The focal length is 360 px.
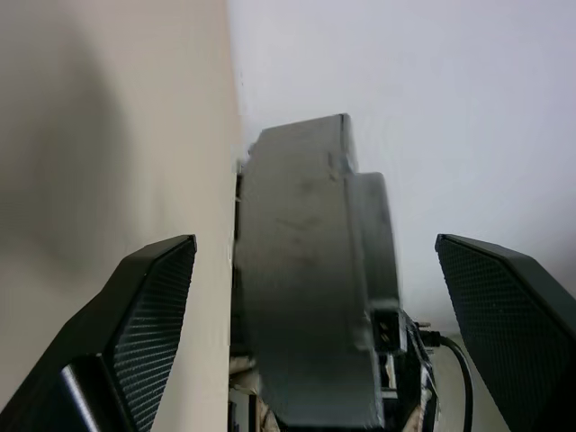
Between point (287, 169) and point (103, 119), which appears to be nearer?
point (287, 169)

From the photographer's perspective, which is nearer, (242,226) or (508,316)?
(508,316)

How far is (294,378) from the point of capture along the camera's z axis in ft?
0.28

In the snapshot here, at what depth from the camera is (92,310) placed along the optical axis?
0.06m

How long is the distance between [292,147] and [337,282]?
0.04 m

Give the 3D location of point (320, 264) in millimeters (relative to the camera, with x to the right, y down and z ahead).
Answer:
(8, 12, 85)

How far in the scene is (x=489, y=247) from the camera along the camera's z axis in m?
0.08

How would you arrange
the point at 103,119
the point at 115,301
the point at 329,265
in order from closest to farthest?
1. the point at 115,301
2. the point at 329,265
3. the point at 103,119

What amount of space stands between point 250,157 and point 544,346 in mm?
82

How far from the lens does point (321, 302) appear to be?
0.272ft

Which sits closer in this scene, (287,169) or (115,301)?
(115,301)

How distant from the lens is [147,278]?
0.07 m

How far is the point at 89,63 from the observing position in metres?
0.18

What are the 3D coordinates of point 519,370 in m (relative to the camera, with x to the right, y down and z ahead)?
(0.045, 0.030, 0.067)

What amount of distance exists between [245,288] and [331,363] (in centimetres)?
2.8

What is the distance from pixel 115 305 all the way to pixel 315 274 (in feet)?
0.14

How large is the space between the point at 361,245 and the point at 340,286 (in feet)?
0.04

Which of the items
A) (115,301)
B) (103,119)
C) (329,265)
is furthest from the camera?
(103,119)

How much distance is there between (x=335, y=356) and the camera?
0.272 ft

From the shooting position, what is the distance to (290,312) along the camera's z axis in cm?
8.4

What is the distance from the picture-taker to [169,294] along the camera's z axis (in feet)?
0.27

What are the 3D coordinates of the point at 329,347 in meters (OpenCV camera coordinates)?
(0.009, 0.031, 0.083)
